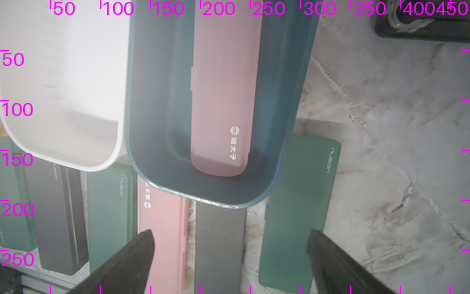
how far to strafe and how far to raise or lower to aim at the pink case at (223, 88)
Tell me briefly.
Approximately 0.01 metres left and 0.06 metres up.
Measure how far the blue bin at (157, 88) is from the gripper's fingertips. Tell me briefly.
That's about 0.18 metres.
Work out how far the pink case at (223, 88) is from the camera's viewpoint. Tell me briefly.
It's roughly 0.19 metres from the lens.
